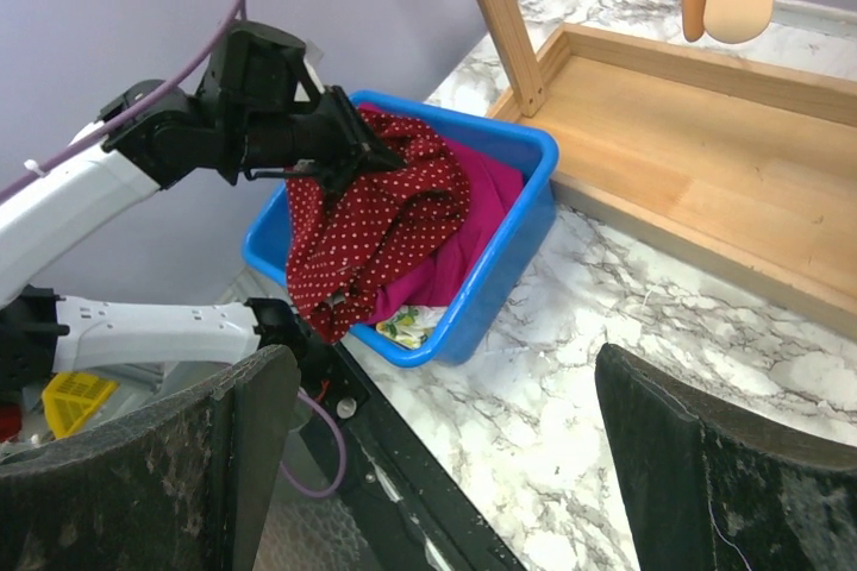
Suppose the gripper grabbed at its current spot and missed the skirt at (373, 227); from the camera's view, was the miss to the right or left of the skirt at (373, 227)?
Right.
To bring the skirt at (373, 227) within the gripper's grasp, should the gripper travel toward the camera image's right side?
No.
